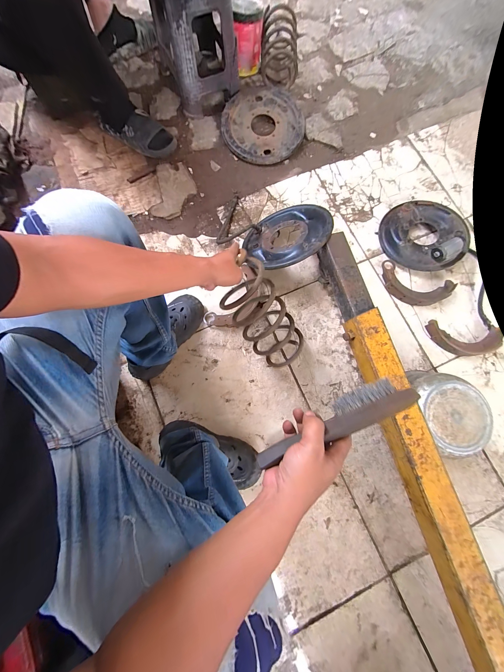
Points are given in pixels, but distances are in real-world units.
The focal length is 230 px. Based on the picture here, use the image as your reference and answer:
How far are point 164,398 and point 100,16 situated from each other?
1.42 meters

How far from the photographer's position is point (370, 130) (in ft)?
2.91

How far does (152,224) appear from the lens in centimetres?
82.4

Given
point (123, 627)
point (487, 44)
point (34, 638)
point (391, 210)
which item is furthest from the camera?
point (487, 44)

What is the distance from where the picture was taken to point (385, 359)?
551 millimetres

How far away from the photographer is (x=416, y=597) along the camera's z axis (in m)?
0.59

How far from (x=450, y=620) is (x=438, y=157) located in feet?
4.59

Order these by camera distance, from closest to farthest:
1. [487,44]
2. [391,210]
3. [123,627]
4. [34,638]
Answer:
[123,627]
[34,638]
[391,210]
[487,44]

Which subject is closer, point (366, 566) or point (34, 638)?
point (34, 638)

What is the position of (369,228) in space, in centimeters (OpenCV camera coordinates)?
(40.6, -37.2, 81.4)

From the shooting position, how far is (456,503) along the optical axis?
0.49 meters

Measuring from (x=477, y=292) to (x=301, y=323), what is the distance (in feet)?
1.89

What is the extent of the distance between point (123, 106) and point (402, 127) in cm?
101.6

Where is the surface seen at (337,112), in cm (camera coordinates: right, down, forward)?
(32.7, -85.1, 89.5)

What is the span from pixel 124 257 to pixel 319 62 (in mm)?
1304

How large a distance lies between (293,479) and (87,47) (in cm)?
102.7

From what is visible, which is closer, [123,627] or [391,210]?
[123,627]

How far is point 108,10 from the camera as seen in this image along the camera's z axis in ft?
2.85

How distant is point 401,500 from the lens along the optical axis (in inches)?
25.34

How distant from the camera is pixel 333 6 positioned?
3.434ft

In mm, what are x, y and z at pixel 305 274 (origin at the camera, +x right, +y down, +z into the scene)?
(178, -204, 781)

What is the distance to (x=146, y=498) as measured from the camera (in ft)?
0.99

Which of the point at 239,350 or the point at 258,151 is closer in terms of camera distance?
the point at 239,350
